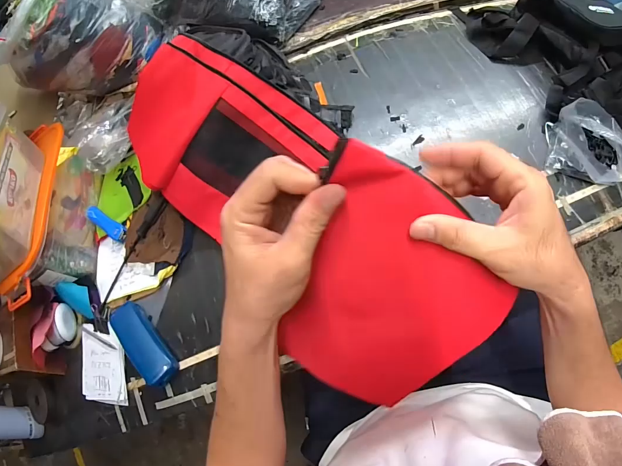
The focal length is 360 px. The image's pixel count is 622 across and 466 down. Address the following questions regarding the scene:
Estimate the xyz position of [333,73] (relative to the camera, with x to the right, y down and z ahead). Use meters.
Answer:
(0.030, -0.319, 0.678)

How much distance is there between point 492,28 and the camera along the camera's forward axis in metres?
0.582

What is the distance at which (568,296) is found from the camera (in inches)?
8.57

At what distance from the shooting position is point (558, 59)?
532mm

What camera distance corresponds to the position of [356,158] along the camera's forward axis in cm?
23.6

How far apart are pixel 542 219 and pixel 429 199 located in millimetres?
83

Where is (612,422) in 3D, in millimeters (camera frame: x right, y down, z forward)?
(215, 141, 168)

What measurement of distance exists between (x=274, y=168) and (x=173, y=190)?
14.40 inches

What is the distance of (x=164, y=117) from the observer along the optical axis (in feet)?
1.745

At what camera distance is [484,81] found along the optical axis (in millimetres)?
587

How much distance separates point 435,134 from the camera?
22.30 inches

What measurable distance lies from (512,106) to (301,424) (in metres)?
0.677

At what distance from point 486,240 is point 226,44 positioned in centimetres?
54.4

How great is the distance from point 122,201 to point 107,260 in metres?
0.121

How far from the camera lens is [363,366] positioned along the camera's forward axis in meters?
0.373

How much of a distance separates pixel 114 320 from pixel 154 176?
0.247m

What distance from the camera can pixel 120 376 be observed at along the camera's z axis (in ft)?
1.845

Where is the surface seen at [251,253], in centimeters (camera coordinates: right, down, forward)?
(-4.4, 1.4, 26.1)
